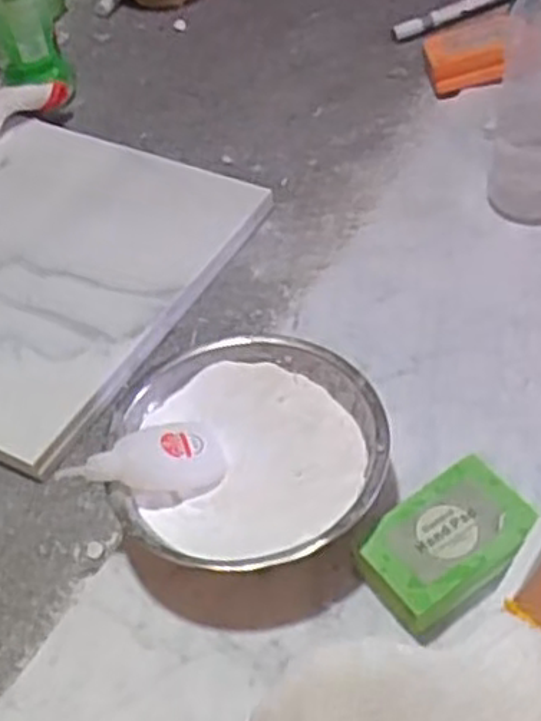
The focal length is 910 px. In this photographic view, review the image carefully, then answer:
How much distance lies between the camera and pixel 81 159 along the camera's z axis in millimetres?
801

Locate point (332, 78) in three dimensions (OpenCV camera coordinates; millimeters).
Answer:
(60, -272, 881)

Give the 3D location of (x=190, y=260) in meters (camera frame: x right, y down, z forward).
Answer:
(-0.062, -0.078, 0.712)

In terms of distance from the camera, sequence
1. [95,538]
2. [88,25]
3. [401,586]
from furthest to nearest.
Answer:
[88,25]
[95,538]
[401,586]

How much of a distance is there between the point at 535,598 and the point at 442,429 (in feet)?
0.980

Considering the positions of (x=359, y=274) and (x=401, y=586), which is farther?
(x=359, y=274)

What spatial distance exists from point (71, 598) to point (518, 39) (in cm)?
61.2

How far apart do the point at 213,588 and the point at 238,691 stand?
64 mm

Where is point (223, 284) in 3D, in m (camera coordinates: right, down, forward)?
(-0.037, -0.059, 0.713)

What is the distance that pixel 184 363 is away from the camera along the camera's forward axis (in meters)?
0.576

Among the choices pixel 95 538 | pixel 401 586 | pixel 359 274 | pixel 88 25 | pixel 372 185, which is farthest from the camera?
pixel 88 25

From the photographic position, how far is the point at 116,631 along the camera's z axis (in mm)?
516

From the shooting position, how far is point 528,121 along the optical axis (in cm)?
69.4

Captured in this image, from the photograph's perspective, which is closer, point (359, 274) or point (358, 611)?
point (358, 611)

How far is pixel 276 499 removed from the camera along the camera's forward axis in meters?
0.522

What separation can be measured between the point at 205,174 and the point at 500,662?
592 millimetres

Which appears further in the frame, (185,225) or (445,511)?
(185,225)

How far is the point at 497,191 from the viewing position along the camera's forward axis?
2.327 ft

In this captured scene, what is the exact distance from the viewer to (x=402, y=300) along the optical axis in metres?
0.659

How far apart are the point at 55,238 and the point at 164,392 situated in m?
0.227

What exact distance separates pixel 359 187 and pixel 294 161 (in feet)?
0.232

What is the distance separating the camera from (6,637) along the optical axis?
1.745 feet

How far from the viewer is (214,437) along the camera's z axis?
1.794 feet
